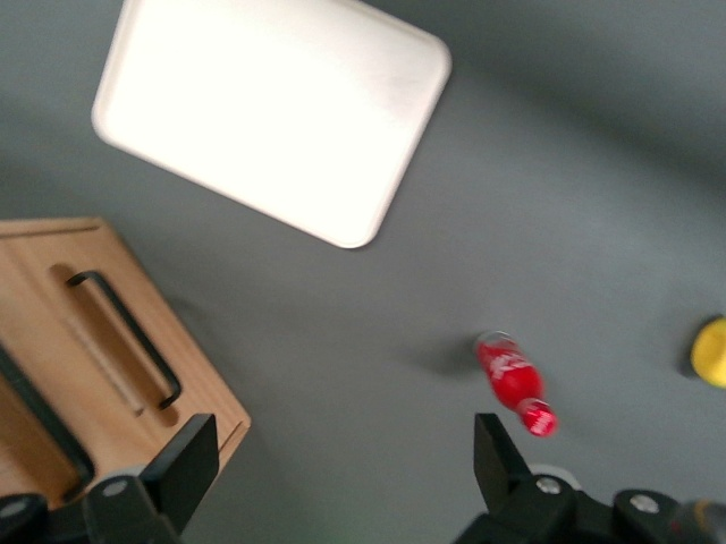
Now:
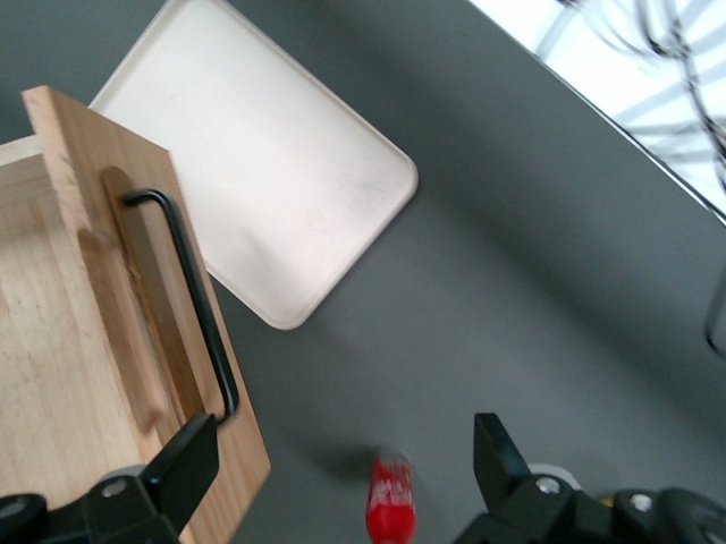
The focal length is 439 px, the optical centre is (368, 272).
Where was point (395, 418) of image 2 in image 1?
[487, 302]
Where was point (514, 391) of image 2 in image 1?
[596, 243]
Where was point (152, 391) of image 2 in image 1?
moved
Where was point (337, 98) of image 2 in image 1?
out of view
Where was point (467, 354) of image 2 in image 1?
[542, 220]
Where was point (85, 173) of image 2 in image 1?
moved
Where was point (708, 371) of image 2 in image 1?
out of view
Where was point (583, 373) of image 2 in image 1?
[661, 205]
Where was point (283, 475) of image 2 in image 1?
[394, 385]
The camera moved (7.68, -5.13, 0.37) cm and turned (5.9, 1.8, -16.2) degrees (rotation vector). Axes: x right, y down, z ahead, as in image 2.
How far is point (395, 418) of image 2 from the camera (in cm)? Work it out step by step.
Match in image 1: (487, 302)
Lens distortion: small
Without the rotation = (487, 302) rotated by (-5.9, -1.8, 16.2) degrees = (455, 377)
Parallax in x = 455 - 395 = 60 px
Pixels from centre = 455 - 368 = 87 px
Depth = (focal length · move right - pixels from centre · move ahead) / parallax = (439 · 7.68 - 87 · 0.37) / 60 = (3371.52 - 32.19) / 60 = 3339.33 / 60 = 55.7 cm
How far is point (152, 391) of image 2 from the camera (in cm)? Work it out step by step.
Match in image 1: it moved, so can't triangulate
Depth ≈ 23.0 cm
